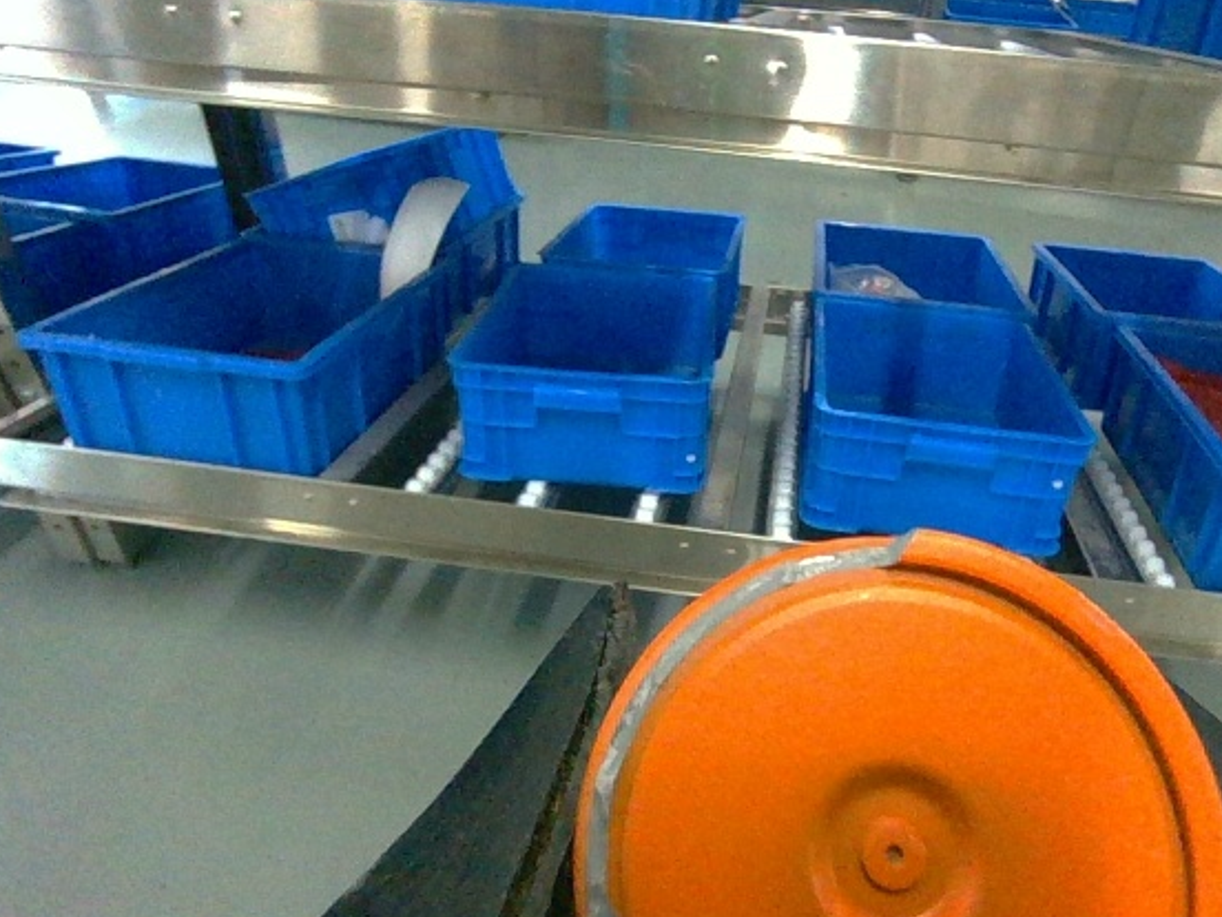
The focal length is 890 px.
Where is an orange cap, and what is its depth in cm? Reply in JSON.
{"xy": [904, 789], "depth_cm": 6.4}
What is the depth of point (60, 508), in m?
1.15
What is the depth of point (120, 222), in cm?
152.8
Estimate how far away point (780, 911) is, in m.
0.06
